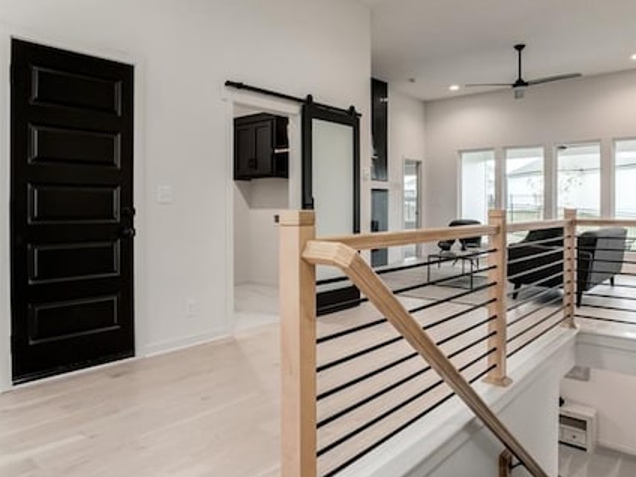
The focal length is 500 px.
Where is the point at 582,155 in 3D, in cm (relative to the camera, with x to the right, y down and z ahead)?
(435, -141, 882)

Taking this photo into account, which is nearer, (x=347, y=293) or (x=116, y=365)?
(x=116, y=365)

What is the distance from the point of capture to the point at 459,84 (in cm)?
898

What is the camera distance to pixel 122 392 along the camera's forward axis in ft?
8.82

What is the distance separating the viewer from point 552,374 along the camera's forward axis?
143 inches

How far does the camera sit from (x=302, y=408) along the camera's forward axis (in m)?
1.45

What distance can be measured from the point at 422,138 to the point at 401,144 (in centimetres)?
86

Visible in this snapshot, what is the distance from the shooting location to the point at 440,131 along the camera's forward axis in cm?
1013

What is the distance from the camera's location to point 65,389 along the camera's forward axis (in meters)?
2.70

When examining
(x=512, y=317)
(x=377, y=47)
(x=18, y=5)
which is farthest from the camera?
(x=377, y=47)

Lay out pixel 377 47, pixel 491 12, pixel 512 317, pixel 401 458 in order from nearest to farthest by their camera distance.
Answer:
pixel 401 458 → pixel 512 317 → pixel 491 12 → pixel 377 47

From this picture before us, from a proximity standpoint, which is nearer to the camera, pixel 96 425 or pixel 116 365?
pixel 96 425

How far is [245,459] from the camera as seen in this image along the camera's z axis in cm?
206

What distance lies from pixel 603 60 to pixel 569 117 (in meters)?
1.20

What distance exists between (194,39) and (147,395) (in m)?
2.48

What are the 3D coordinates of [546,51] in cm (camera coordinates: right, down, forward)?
(317, -263, 730)

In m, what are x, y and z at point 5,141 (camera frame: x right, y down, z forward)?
(-1.71, -0.53, 2.54)

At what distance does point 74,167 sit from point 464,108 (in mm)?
8432

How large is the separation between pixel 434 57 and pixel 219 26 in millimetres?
4527

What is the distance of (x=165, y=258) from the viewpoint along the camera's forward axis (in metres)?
3.45

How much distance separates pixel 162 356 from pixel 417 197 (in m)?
7.63

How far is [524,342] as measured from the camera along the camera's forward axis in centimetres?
361

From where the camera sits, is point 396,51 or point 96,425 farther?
point 396,51
